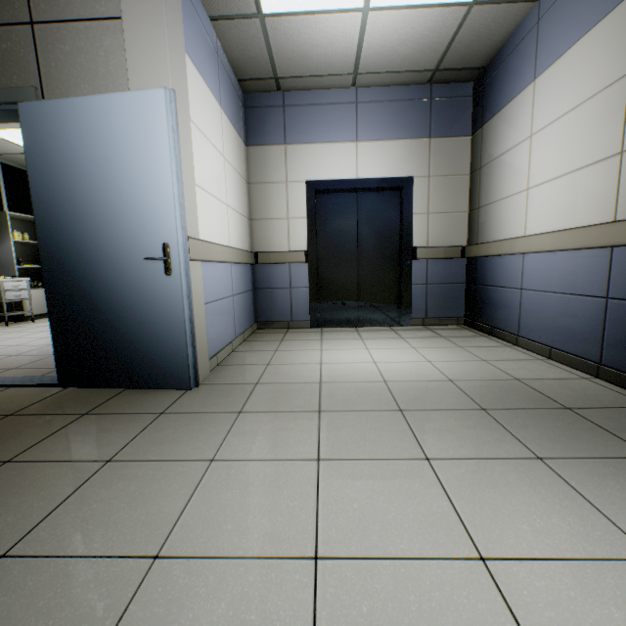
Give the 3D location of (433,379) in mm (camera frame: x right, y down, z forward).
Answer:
(945, 517, 2449)

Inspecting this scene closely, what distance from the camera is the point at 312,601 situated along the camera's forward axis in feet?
2.74

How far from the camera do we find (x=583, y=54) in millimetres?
2436

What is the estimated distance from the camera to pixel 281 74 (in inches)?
154

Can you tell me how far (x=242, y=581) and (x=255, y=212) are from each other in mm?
4290

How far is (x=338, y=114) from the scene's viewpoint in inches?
169

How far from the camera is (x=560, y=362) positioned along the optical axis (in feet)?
8.93

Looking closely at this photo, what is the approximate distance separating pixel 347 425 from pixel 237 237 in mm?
2823

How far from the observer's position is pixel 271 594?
856 millimetres

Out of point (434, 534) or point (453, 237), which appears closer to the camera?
point (434, 534)

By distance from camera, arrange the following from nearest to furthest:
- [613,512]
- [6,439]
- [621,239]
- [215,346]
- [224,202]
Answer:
1. [613,512]
2. [6,439]
3. [621,239]
4. [215,346]
5. [224,202]

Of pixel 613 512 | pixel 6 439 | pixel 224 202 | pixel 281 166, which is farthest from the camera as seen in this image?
pixel 281 166

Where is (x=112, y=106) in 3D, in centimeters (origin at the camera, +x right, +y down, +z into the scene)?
(-131, -136, 205)

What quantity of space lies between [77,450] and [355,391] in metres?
1.64

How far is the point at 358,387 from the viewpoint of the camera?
2.31 meters

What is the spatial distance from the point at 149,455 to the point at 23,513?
1.50 ft

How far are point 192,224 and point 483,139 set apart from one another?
3.76 meters

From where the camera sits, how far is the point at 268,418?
6.16 feet

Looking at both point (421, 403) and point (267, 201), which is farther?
point (267, 201)

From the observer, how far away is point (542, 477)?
4.23 feet

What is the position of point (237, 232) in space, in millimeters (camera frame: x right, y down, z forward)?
(-928, -988, 3832)

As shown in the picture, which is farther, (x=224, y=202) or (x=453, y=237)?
(x=453, y=237)

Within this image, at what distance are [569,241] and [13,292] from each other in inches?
322
